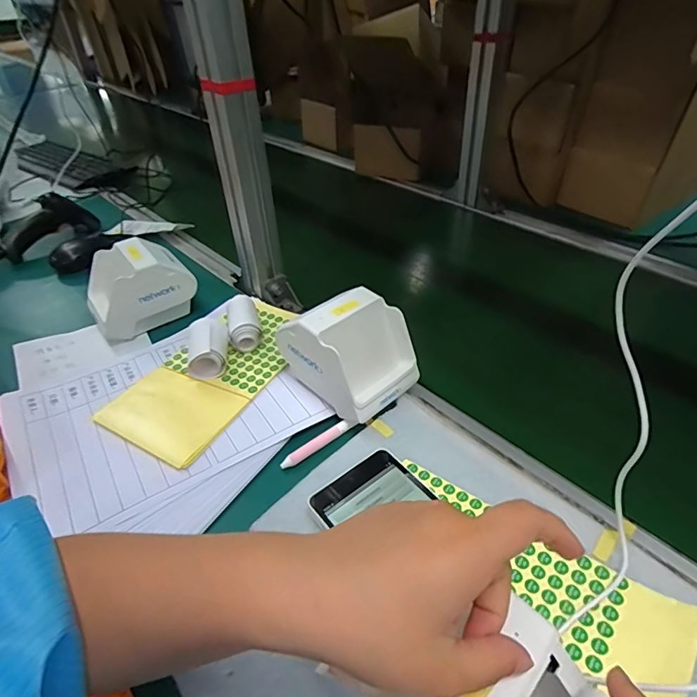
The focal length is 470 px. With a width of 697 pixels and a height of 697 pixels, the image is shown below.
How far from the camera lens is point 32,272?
734 millimetres

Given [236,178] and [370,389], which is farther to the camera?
[236,178]

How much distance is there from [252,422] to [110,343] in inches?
9.53

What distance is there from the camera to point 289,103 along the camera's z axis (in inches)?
50.31

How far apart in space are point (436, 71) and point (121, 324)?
0.703m

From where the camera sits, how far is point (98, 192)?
967 mm

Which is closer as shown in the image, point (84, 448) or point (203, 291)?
point (84, 448)

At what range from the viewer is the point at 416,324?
756 millimetres

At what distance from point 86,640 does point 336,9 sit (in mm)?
908

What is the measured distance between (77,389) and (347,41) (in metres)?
0.696

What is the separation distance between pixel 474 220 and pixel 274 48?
2.095 feet

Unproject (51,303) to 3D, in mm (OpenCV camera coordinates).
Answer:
(-425, -64, 673)

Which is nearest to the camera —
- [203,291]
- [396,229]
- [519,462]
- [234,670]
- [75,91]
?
[234,670]

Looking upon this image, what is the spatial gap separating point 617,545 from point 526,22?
2.413ft

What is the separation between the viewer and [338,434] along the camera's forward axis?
451 mm

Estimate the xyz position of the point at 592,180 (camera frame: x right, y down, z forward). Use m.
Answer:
(0.392, -0.270, 0.757)

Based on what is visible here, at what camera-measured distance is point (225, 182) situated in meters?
0.541

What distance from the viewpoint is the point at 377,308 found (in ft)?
1.528

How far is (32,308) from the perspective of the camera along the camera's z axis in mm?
664

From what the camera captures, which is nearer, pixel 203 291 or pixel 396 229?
pixel 203 291

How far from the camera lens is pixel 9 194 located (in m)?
0.944

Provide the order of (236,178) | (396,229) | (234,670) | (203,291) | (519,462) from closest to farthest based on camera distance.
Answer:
1. (234,670)
2. (519,462)
3. (236,178)
4. (203,291)
5. (396,229)

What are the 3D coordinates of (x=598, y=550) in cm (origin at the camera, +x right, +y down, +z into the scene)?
(18.5, 14.9, 34.8)
